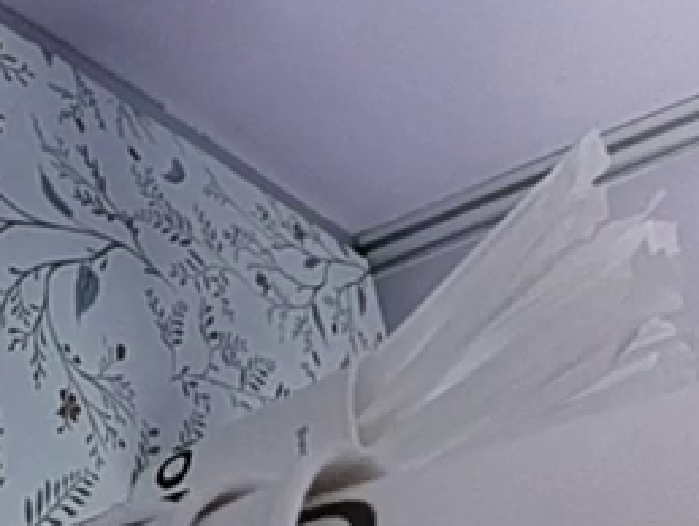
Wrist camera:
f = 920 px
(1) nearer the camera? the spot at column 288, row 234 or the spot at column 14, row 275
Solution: The spot at column 14, row 275, by the look of it.
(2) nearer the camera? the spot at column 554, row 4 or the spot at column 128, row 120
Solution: The spot at column 128, row 120, by the look of it.
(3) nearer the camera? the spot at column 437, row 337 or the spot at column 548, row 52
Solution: The spot at column 437, row 337, by the look of it.
